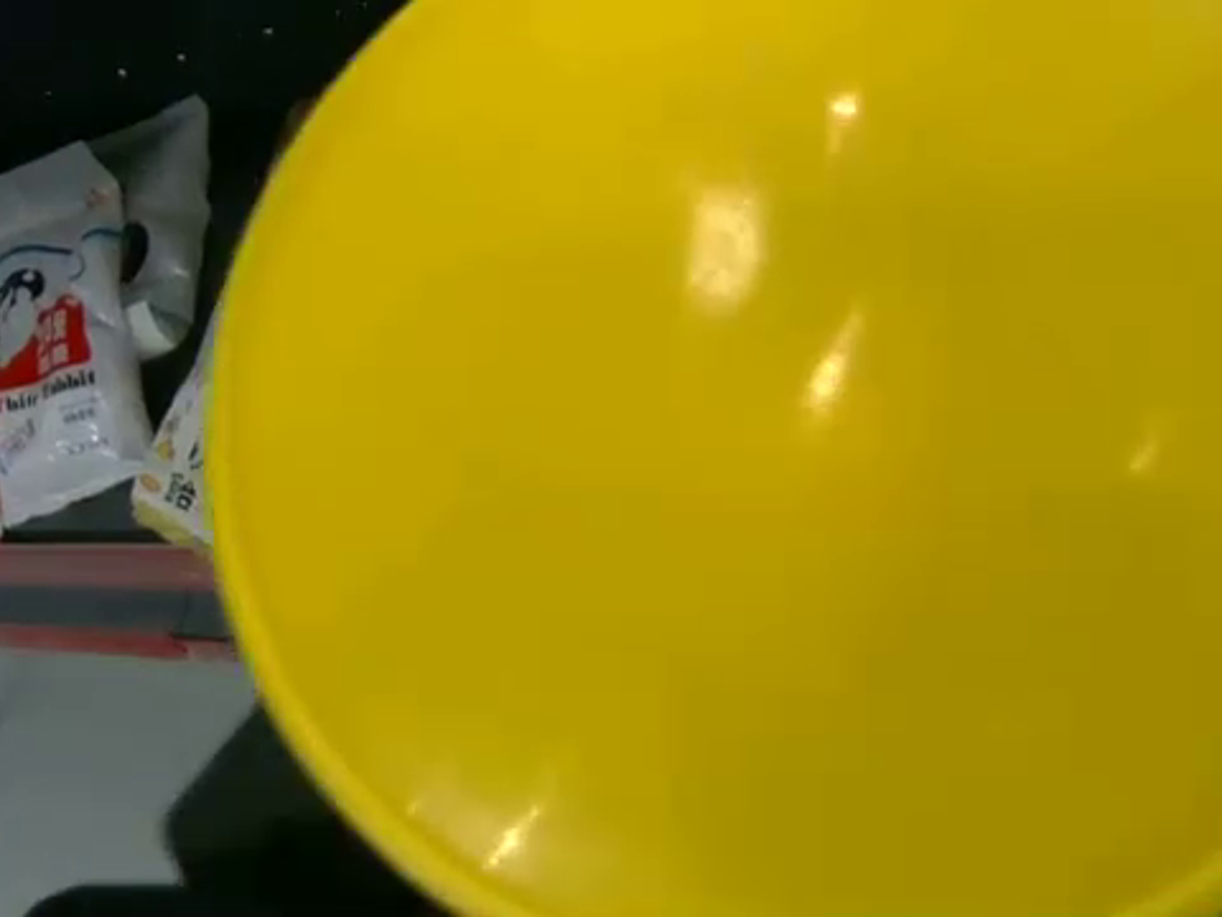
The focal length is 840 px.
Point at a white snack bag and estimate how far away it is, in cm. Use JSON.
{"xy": [34, 220], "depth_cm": 51.9}
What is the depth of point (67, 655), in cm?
117.3
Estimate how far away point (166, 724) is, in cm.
108.9
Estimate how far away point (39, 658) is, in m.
1.188
